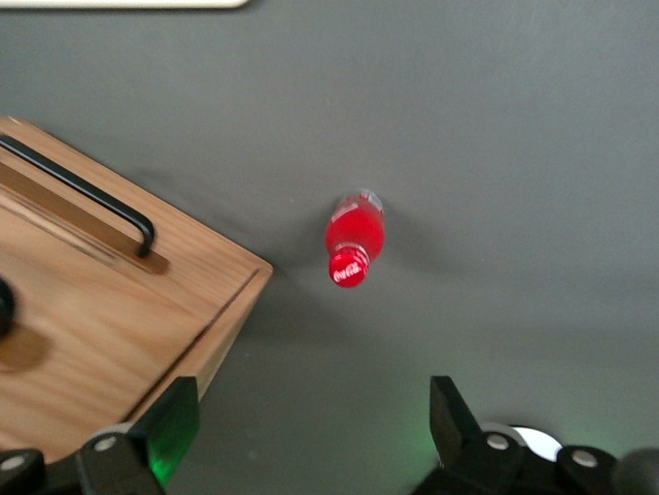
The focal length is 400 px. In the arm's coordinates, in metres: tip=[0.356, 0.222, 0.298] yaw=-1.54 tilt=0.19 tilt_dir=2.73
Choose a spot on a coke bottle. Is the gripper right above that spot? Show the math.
Coke bottle: pixel (354, 242)
Where the gripper would land: (336, 268)
Gap right in the image ≈ 0.011 m
Gap up in the image ≈ 0.009 m
Image right, in the arm's axes = (cos(yaw), sin(yaw)) = (cos(-1.54), sin(-1.54)) = (0.031, -1.000)
Image up, in the arm's axes = (-sin(yaw), cos(yaw)) = (1.000, 0.031)
Move = gap right × image right + gap up × image up = 0.011 × (0.031, -1.000) + 0.009 × (1.000, 0.031) = (0.009, -0.011) m
Target = tip + move = (0.356, 0.222) + (0.009, -0.011) = (0.365, 0.211) m
Length of the move = √(0.009² + (-0.011)²) = 0.014 m
Lined up (within 0.02 m)? 0.014 < 0.02, so yes
